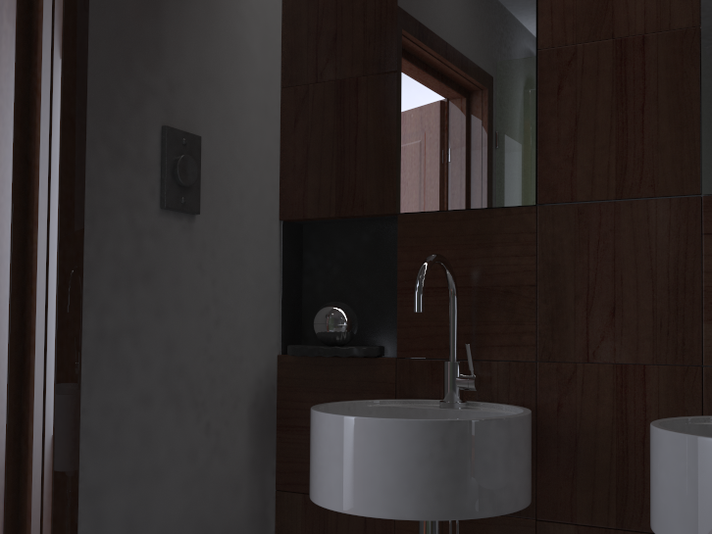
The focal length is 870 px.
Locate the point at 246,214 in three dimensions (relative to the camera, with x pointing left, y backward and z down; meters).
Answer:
(0.24, -1.96, -0.12)

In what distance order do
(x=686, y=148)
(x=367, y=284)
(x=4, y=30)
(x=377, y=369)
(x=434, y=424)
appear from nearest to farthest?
(x=434, y=424) → (x=4, y=30) → (x=686, y=148) → (x=377, y=369) → (x=367, y=284)

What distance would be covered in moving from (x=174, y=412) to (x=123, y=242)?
358mm

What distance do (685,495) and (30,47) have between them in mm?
1302

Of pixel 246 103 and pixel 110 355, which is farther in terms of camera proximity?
pixel 246 103

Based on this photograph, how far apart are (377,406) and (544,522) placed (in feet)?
1.34

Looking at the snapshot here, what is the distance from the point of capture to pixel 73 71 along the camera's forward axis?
1.53 m

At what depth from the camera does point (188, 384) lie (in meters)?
1.77

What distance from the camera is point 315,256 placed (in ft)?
7.07

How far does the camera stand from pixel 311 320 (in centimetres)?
215

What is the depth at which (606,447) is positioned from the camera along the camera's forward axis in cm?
167

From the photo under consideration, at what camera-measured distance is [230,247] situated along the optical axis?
1.91 m

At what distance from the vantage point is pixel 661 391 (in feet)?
5.33

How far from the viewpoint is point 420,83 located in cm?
191

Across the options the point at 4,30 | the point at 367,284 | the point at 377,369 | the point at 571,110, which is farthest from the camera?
the point at 367,284

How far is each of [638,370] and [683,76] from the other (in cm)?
56

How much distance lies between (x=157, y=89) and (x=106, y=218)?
30 cm

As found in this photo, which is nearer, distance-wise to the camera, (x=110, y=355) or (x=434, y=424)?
(x=434, y=424)

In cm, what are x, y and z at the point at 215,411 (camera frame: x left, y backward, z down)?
(30, -184, 31)

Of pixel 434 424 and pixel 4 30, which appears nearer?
pixel 434 424

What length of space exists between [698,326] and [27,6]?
1.33 meters

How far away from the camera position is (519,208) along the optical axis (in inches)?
70.3

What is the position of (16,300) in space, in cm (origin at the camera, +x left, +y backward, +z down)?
(58, -150, 6)
